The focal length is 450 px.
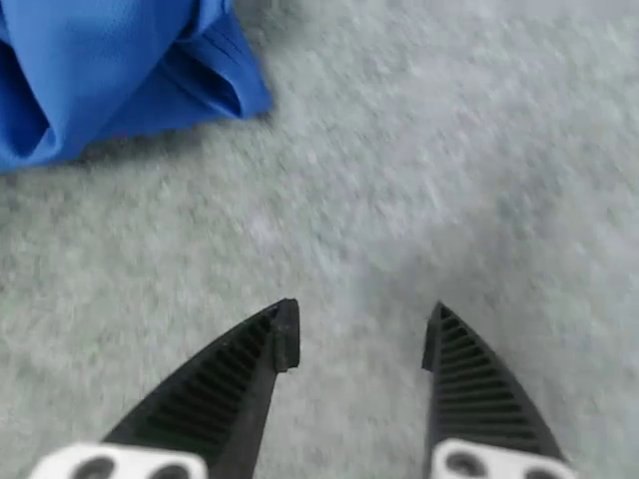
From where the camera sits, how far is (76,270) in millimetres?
197

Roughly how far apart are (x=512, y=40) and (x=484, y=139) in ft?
0.164

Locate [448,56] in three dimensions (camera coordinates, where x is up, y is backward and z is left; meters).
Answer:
(0.088, -0.217, -0.057)

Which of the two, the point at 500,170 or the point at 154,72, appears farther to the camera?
the point at 500,170

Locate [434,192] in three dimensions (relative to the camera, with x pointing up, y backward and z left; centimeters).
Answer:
(2.4, -22.3, -5.2)

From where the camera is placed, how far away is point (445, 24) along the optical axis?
0.215m

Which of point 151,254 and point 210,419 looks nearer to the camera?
point 210,419

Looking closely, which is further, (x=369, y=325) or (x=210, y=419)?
(x=369, y=325)

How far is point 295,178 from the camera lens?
209 mm

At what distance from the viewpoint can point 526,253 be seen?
0.775ft

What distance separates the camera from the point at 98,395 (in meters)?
0.204

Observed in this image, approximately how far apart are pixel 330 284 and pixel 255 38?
118 mm

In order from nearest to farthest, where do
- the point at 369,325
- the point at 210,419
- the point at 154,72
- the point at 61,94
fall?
the point at 210,419 < the point at 61,94 < the point at 154,72 < the point at 369,325

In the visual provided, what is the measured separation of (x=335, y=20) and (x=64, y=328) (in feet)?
0.603

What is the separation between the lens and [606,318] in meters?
0.250

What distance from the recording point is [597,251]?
0.801ft

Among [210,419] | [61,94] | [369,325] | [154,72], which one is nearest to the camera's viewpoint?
[210,419]

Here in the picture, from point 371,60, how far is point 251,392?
6.58 inches

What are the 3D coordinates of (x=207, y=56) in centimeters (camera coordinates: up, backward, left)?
(7.3, -18.0, 4.9)

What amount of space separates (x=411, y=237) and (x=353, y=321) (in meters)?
0.051

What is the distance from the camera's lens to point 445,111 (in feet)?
0.721

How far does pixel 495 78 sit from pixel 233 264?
157mm

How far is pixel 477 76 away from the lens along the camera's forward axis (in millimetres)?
221
